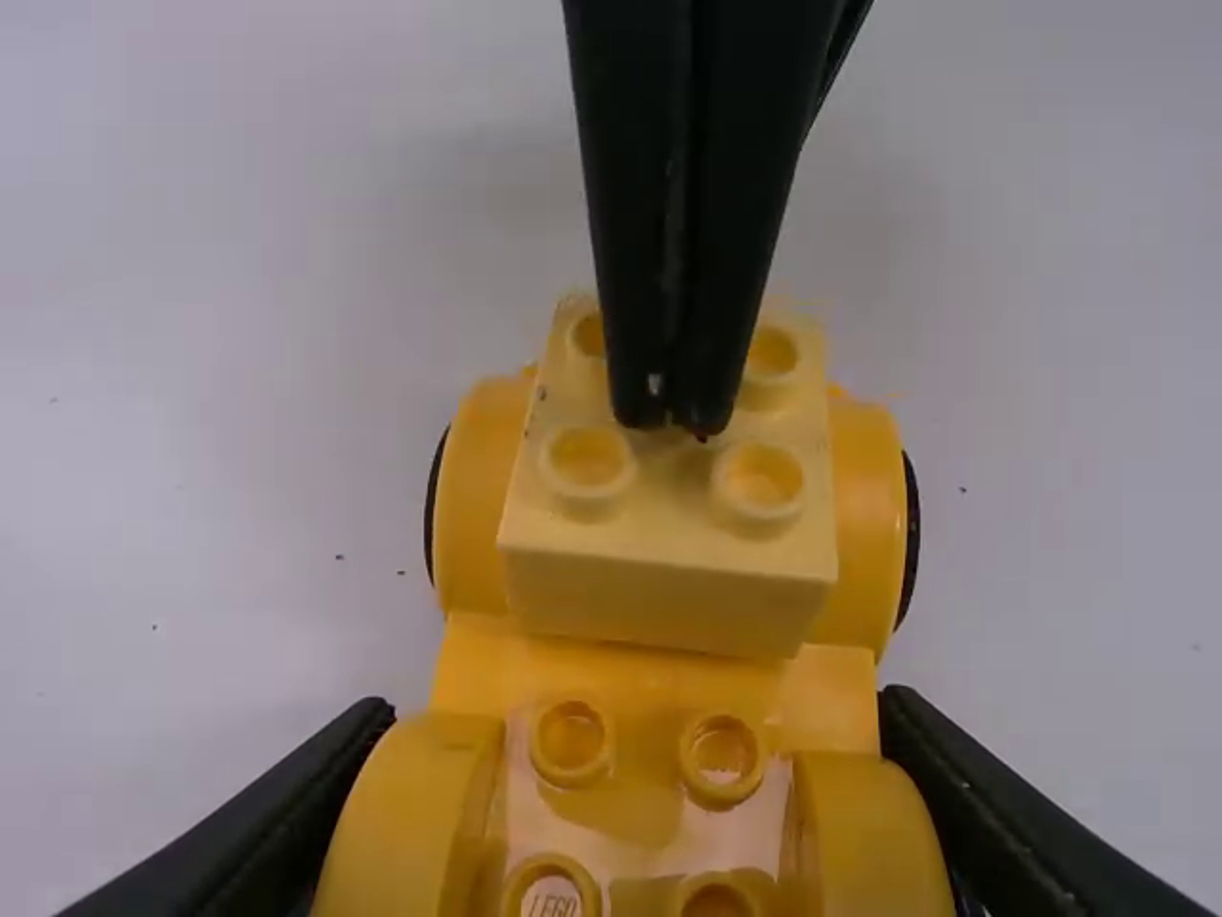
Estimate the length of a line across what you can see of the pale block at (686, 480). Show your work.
True span ≈ 3.2 cm
Opposite edges: (515, 458), (835, 501)
Apparent span = √((835 − 515)² + (501 − 458)²) = 323 px
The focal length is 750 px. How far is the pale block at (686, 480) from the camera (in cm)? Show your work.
Distance = focal length × true span / apparent span = 750 × 3.2 / 323 = 7.4 cm
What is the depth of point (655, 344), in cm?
6.2
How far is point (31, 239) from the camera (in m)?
0.164
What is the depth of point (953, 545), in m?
0.117
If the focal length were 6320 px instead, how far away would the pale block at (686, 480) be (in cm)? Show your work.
Distance = focal length × true span / apparent span = 6320 × 3.2 / 323 = 62.6 cm
